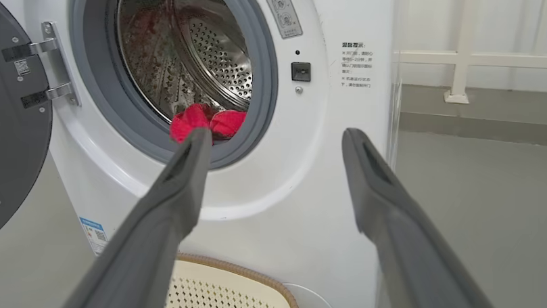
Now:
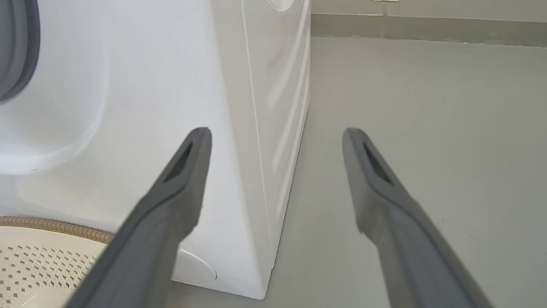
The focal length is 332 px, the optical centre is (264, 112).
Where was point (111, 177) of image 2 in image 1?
[281, 227]
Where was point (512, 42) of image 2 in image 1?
out of view
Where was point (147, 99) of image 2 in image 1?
[332, 177]
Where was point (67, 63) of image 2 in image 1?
[277, 151]
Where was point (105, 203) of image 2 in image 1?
[267, 247]
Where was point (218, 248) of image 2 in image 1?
[345, 293]
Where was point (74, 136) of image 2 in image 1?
[260, 196]
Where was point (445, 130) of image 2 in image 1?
[523, 225]
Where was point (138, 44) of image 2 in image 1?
[338, 146]
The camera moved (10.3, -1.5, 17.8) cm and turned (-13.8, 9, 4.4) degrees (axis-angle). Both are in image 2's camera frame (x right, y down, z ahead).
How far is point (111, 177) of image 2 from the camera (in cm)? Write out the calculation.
In image 1: (281, 227)
Lens distortion: small
With the camera's turn undone = (281, 227) rotated by (13.8, -9, -4.4) degrees = (234, 143)
Disparity in x = 234 - 111 = 123 px
Pixels from centre = 234 - 264 = -30 px
Depth = (focal length * move right - pixels from centre * move ahead) / disparity = (332 * 10.3 - (-30) * 17.8) / 123 = (3419.6 - (-534)) / 123 = 3953.6 / 123 = 32.1 cm
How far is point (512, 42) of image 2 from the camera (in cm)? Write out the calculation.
In image 1: out of view, so can't triangulate
Estimated depth ~ 93.5 cm
